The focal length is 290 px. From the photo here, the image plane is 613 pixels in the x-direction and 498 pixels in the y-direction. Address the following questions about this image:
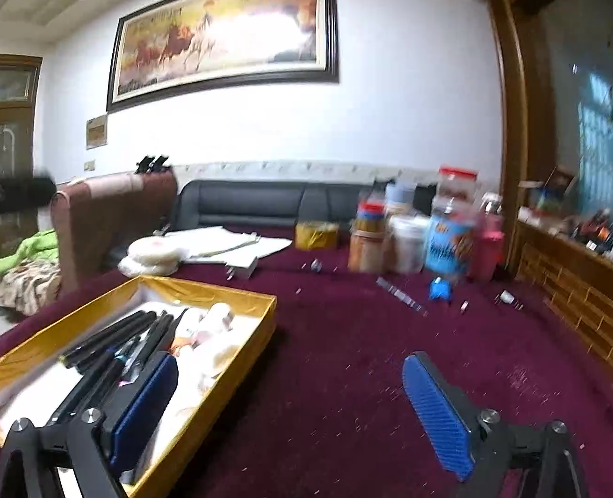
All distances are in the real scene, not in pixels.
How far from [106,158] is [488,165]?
295.9cm

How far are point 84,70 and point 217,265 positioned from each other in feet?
9.520

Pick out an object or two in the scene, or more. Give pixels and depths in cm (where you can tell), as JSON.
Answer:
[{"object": "gold-rimmed box", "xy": [256, 329], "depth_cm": 27.8}, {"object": "wooden cabinet", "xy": [590, 306]}]

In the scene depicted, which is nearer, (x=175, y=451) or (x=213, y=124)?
(x=175, y=451)

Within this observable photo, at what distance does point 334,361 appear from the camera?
29.6 centimetres

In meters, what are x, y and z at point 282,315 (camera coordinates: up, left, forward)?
(-0.091, 0.032, 0.388)

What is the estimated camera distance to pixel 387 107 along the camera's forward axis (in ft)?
5.398

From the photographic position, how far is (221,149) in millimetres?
1855

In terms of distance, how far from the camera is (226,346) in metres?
0.261

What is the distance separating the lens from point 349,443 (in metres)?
0.190

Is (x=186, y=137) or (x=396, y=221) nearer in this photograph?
(x=396, y=221)

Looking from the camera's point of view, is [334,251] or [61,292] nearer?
[334,251]

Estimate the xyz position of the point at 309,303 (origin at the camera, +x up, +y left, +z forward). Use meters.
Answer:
(-0.082, -0.005, 0.428)

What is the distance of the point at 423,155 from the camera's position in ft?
5.547

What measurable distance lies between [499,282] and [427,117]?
1481mm

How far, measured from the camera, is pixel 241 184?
173.5cm

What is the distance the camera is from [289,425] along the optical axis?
0.673ft

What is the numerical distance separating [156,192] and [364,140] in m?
1.379
